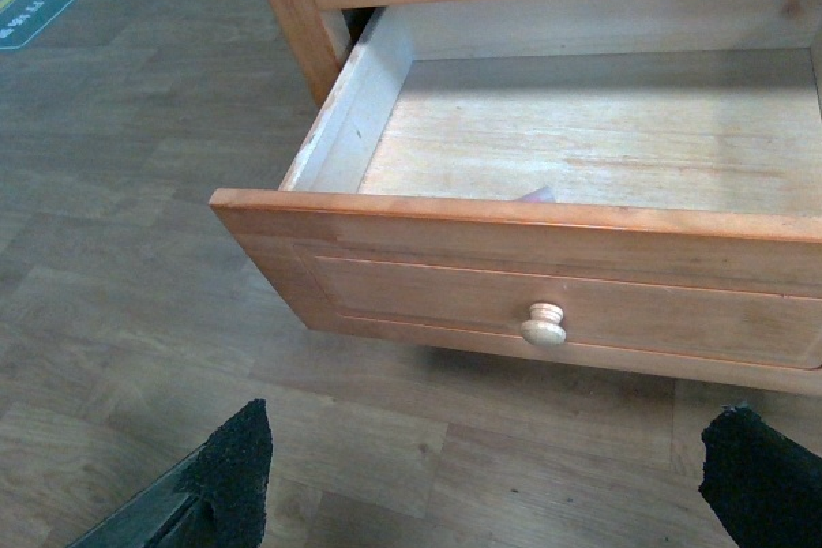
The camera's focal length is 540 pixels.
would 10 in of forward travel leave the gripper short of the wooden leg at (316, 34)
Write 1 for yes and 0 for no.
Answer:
1
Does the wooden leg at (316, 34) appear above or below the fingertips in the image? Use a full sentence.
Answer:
The wooden leg at (316, 34) appears above the fingertips in the image.
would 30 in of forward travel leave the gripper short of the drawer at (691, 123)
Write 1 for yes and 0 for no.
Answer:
0
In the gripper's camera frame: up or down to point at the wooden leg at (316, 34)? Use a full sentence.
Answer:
From the wrist cam's viewpoint, getting the tool on the wooden leg at (316, 34) means going up.
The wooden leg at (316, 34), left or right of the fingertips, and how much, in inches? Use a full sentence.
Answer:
Compared with the fingertips, the wooden leg at (316, 34) sits off to the side by 3.9 in to the left.
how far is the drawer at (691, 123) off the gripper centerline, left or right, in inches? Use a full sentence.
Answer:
The arm's lateral step to align the jaws with the drawer at (691, 123) is 7.0 in to the right.
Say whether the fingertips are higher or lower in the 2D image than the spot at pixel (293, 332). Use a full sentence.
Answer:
The fingertips are lower in the 2D image.
